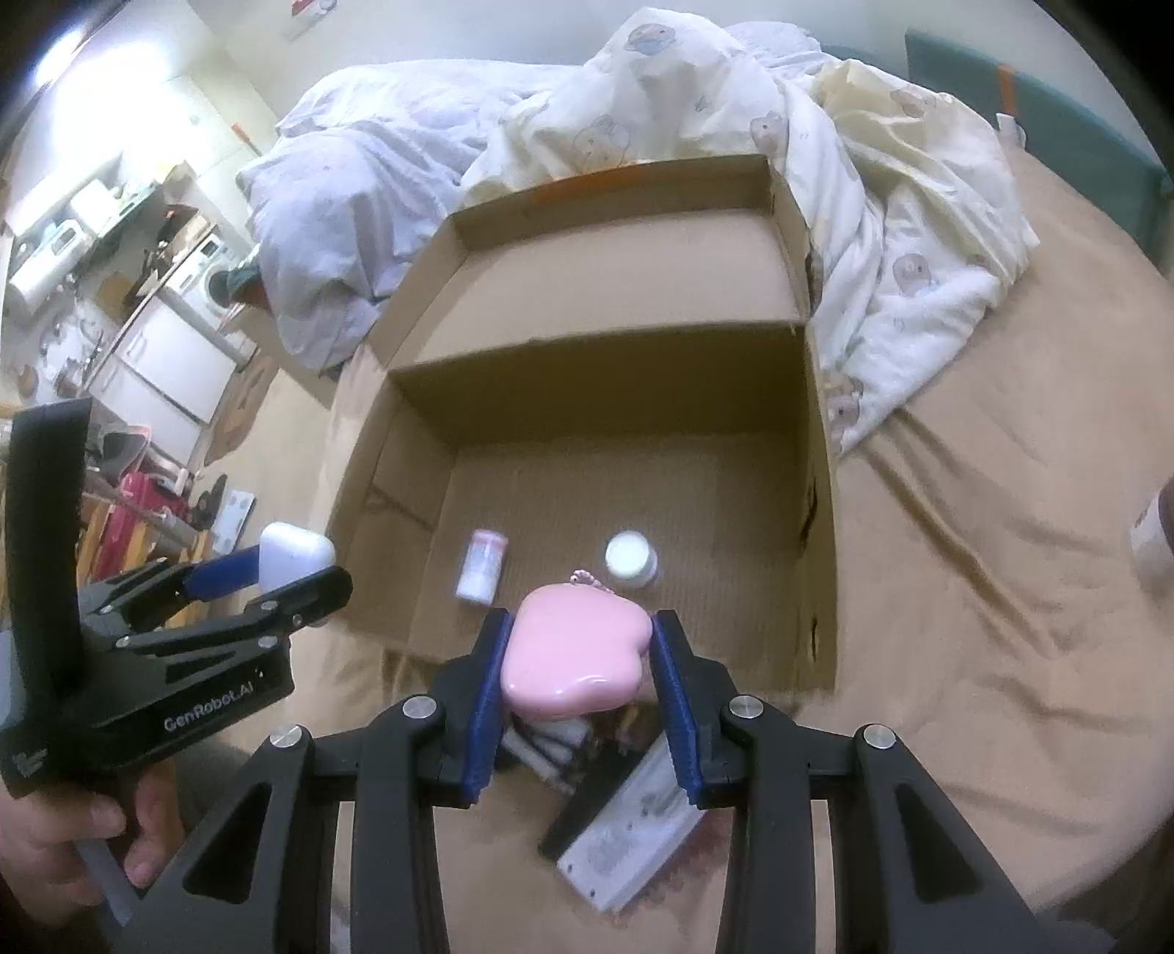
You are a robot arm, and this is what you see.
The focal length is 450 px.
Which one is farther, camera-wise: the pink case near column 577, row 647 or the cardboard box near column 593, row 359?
cardboard box
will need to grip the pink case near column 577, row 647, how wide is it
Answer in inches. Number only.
1.2
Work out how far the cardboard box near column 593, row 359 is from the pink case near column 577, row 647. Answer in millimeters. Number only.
195
